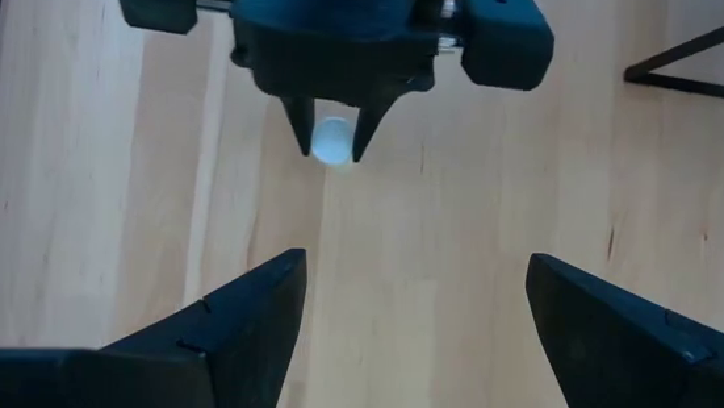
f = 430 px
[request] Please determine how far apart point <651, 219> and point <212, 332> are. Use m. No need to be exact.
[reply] About 0.39 m
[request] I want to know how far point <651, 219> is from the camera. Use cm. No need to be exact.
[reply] About 35 cm
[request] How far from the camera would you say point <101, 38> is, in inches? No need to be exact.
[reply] About 13 in
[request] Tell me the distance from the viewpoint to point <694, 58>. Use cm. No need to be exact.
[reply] About 36 cm
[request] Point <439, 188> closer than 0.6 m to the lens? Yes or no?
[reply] Yes
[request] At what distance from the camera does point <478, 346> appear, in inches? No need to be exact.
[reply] About 13 in
